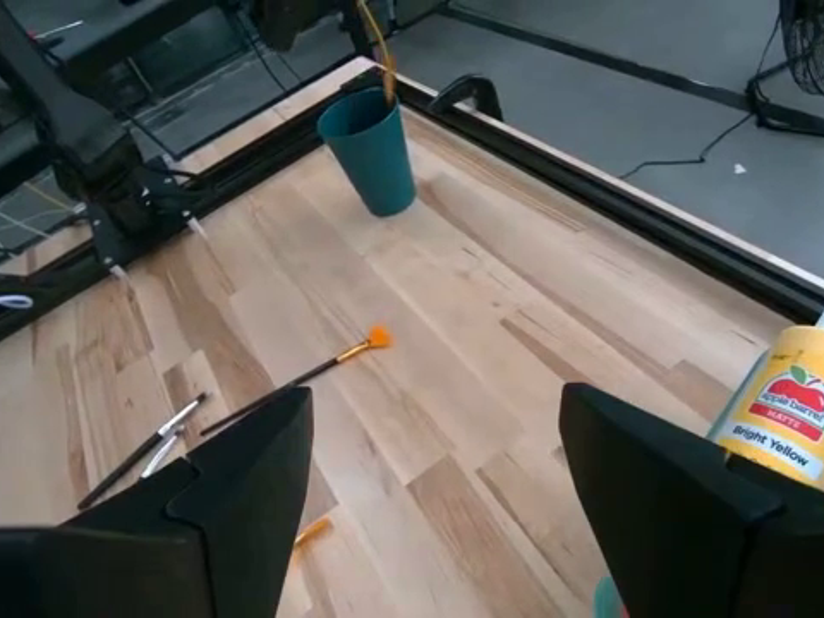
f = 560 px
Operator: Is pulling the yellow bottle at (816, 392) to the right in the photo a way to move it away from the dark teal cup?
Robot: yes
Operator: A box must be placed so both the yellow bottle at (816, 392) and the dark teal cup are to its left in the image. Which one should it sit just beside, the dark teal cup or the yellow bottle at (816, 392)?
Robot: the yellow bottle
Operator: Someone ordered these by distance from the lens, farthest first: the yellow bottle at (816, 392), then the dark teal cup. Is that wrong or correct?
Robot: wrong
